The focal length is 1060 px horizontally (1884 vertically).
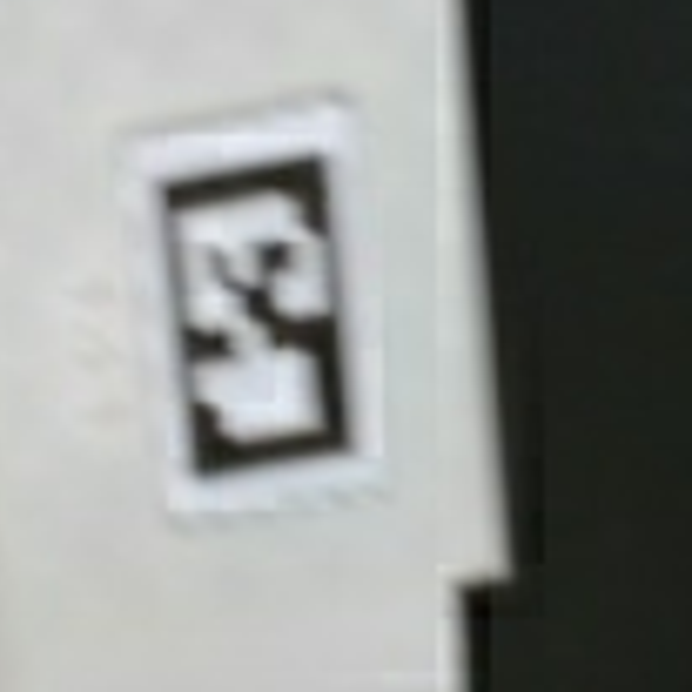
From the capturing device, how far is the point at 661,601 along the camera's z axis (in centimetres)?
13.6

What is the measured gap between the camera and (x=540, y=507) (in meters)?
0.135

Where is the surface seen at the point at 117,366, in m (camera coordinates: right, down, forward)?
(-0.026, 0.001, 0.124)

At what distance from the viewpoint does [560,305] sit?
0.132 metres

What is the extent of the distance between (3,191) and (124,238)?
1.4cm

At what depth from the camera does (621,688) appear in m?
0.137

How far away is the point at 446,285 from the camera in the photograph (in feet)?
0.399

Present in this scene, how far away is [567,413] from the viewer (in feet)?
0.438

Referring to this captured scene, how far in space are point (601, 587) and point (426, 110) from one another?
0.144 ft

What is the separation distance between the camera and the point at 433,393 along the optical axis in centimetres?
12.3

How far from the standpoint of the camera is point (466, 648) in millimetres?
138

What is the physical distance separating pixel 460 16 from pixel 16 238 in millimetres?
54

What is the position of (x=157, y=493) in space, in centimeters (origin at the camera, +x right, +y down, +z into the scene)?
(-2.2, 1.0, 12.6)

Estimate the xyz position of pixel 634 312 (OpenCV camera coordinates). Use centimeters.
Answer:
(3.6, -0.2, 13.1)

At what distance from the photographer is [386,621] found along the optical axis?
0.414 ft

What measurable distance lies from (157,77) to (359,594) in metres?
0.041

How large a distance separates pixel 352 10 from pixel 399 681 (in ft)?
0.148
